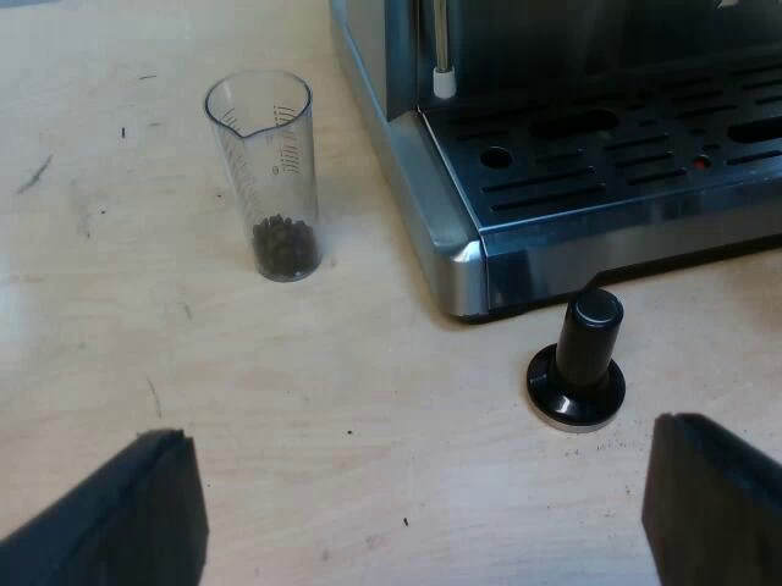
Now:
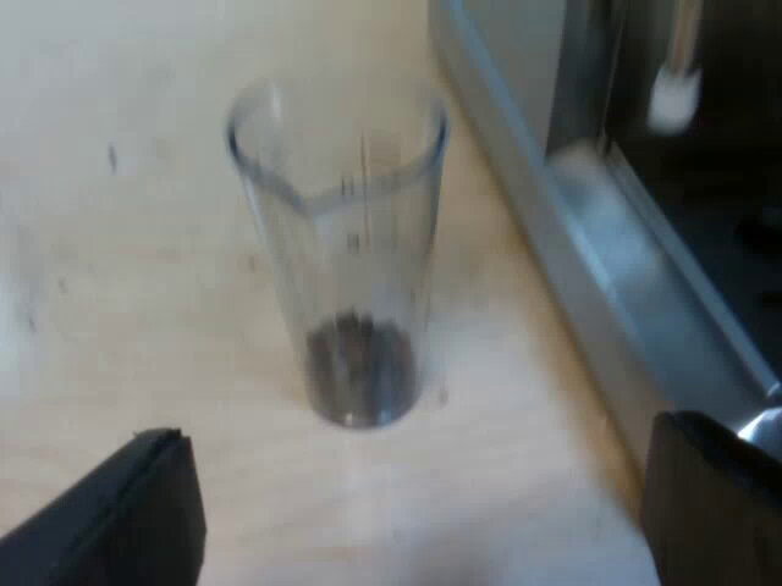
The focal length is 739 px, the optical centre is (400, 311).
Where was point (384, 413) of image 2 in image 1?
[299, 272]
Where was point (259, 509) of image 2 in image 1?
[231, 321]
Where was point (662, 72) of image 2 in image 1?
[435, 70]
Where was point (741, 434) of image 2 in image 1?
[462, 254]
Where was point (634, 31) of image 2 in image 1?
[422, 52]
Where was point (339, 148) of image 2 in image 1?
[261, 121]
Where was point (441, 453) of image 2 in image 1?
[331, 291]
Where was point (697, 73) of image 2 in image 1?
[452, 70]
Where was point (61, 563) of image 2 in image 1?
on the gripper
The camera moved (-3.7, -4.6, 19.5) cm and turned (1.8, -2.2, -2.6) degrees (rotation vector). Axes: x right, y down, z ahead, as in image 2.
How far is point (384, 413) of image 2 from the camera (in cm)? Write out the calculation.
Match in image 1: (299, 272)
Lens distortion: small
Without the rotation = (299, 272) rotated by (-1.8, 2.2, 2.6) degrees = (329, 291)
Parallax in y = 291 - 413 = -122 px
Pixels from centre = 291 - 311 = -20 px
Depth = (focal length * move down - pixels from centre * move ahead) / parallax = (739 * (-4.6) - (-20) * 19.5) / (-122) = (-3399.4 - (-390)) / (-122) = -3009.4 / (-122) = 24.7 cm
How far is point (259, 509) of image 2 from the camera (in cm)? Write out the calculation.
Match in image 1: (231, 321)
Lens distortion: small
Without the rotation = (231, 321) rotated by (-1.8, 2.2, 2.6) degrees = (260, 337)
Parallax in y = 337 - 509 = -172 px
Pixels from centre = 337 - 311 = 26 px
Depth = (focal length * move down - pixels from centre * move ahead) / parallax = (739 * (-4.6) - 26 * 19.5) / (-172) = (-3399.4 - 507) / (-172) = -3906.4 / (-172) = 22.7 cm
